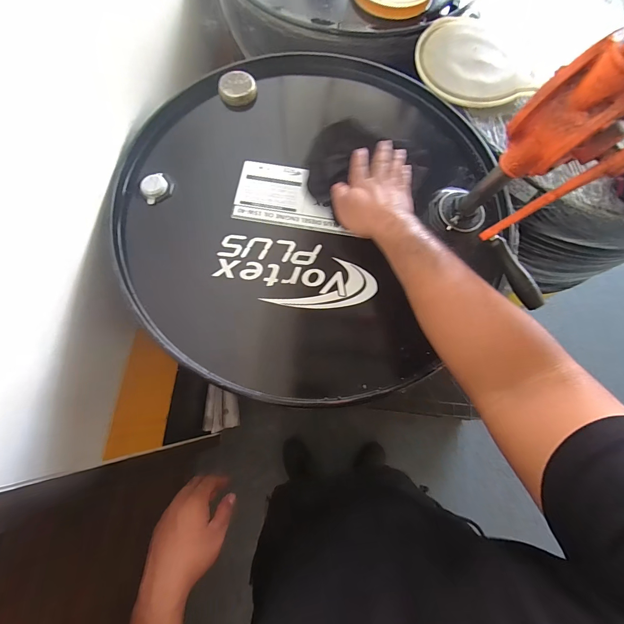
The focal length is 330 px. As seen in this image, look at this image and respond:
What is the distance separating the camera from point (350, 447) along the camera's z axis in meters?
1.352

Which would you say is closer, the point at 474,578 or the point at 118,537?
the point at 474,578

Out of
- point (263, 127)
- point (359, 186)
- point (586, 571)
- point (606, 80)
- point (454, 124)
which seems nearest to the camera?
point (586, 571)

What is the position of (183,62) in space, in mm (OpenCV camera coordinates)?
(-299, -585, 771)

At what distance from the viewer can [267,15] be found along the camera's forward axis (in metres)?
0.627

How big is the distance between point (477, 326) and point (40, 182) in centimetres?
75.4

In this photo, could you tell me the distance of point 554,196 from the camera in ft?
1.083

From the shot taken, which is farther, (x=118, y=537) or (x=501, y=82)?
(x=118, y=537)

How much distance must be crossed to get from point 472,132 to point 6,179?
2.531 ft

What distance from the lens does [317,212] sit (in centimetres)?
49.5

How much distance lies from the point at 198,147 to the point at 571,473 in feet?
4.374

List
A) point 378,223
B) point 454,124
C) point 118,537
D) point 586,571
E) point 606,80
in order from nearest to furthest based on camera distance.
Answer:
point 586,571
point 606,80
point 378,223
point 454,124
point 118,537

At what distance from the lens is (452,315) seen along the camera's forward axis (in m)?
0.338

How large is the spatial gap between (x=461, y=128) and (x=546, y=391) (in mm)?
464

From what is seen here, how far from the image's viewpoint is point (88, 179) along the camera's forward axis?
689 mm

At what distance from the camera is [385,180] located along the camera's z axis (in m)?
0.475

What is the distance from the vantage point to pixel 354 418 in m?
1.380

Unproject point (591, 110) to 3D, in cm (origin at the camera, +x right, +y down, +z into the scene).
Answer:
(24.5, -17.6, 28.4)

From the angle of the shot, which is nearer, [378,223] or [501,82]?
[378,223]

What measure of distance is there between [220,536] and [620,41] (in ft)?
2.072

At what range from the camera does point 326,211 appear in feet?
1.620

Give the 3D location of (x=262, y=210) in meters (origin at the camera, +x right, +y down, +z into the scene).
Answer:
(-0.074, -0.151, 0.494)

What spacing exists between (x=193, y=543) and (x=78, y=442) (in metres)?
0.245
